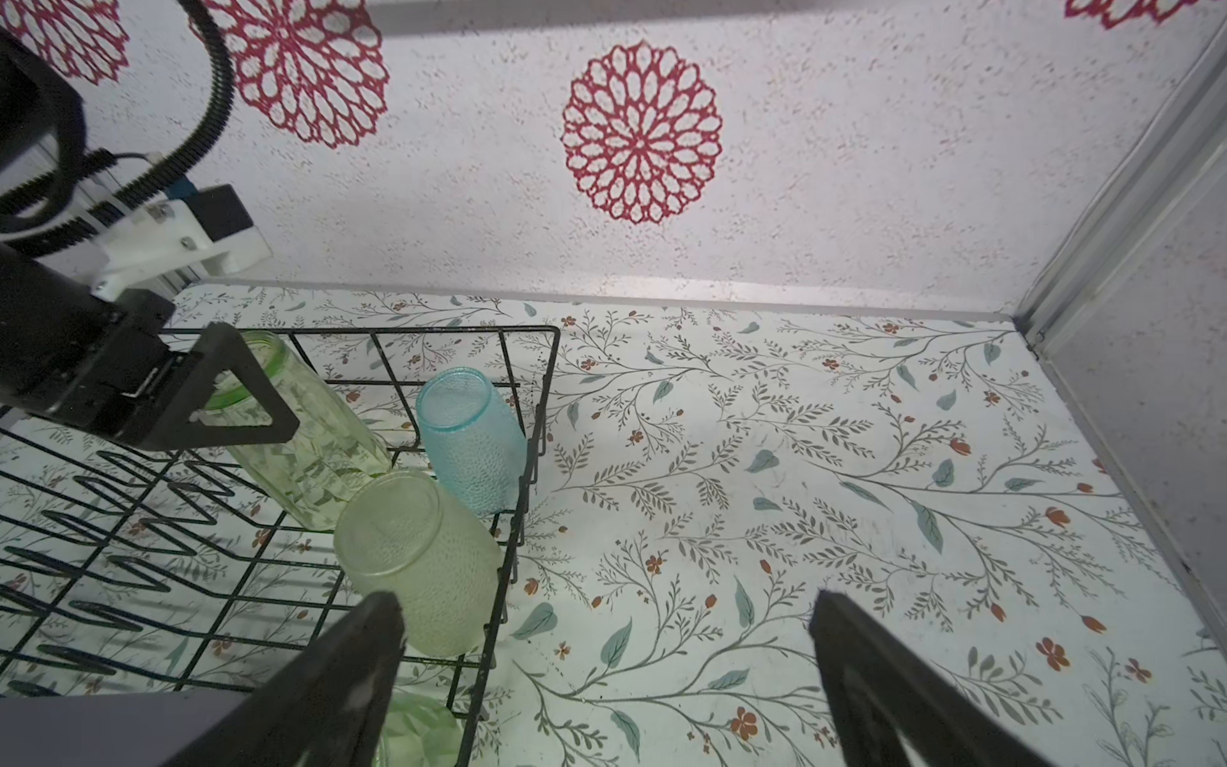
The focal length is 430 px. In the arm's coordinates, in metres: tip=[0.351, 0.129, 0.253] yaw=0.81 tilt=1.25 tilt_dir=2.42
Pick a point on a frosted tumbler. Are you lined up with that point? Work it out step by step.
Frosted tumbler: at (475, 443)
Spot straight below the gripper: (647, 748)
Offset right in the image ≈ -0.105 m
Offset up in the image ≈ 0.146 m
Image right, in the arm's axes = (cos(yaw), sin(yaw)) = (cos(0.81), sin(0.81)) = (0.689, 0.724)
Image up, in the arm's axes = (-sin(yaw), cos(yaw)) = (-0.724, 0.689)
Move = offset right · image right + offset up · image up = -0.105 · (0.689, 0.724) + 0.146 · (-0.724, 0.689) = (-0.178, 0.025) m
Target = tip + move = (0.351, 0.129) + (-0.178, 0.025) = (0.173, 0.154) m
Length of the move = √((-0.178)² + 0.025²) = 0.180 m
Lined up (within 0.02 m)? 0.180 ≥ 0.02, so no
